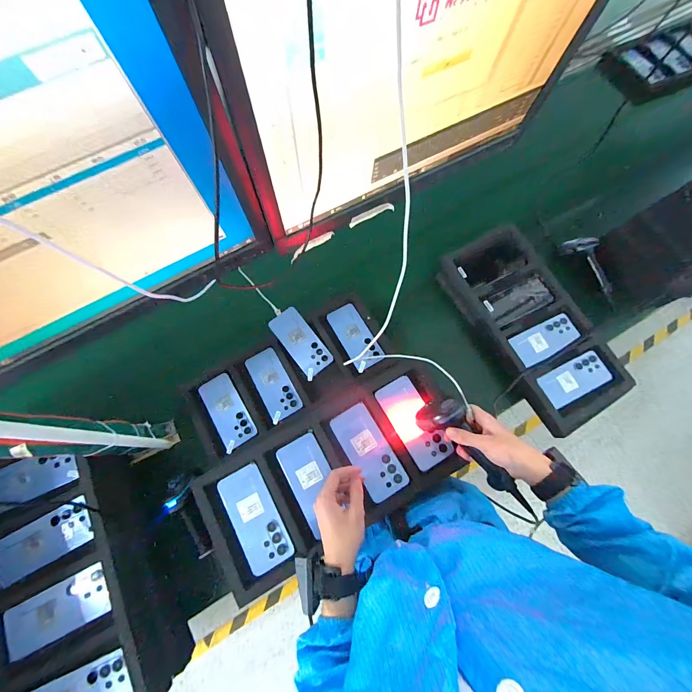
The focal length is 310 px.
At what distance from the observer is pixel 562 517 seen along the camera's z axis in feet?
1.282

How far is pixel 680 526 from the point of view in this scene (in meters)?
1.135

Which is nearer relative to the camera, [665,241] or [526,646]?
[526,646]

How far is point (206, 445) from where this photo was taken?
0.708 meters

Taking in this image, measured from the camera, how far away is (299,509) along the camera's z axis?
0.558 metres

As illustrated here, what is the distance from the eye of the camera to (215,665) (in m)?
1.147

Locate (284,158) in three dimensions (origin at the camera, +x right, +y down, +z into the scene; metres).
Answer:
(-0.053, -0.161, 0.267)

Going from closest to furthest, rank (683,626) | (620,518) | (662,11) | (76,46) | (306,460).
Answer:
(76,46)
(683,626)
(620,518)
(306,460)
(662,11)

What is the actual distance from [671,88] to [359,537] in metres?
1.761

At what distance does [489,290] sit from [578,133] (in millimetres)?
1254

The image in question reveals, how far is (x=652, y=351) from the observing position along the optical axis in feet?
4.990

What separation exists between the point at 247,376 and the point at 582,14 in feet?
2.488

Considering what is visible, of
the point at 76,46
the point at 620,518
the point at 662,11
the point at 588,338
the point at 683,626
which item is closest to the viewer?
the point at 76,46

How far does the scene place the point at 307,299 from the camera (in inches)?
31.04

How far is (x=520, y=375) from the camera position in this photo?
737mm

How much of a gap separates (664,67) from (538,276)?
1.026 m

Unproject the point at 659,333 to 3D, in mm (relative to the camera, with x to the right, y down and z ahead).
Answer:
(1488, -59, 1483)

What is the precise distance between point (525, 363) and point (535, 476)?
14.56 inches

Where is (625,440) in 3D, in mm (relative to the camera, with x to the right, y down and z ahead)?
(1109, 375, 1238)

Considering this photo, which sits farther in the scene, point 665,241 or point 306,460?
point 665,241

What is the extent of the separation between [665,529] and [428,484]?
4.144ft

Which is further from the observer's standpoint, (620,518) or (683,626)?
(620,518)

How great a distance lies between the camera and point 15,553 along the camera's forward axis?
542 mm
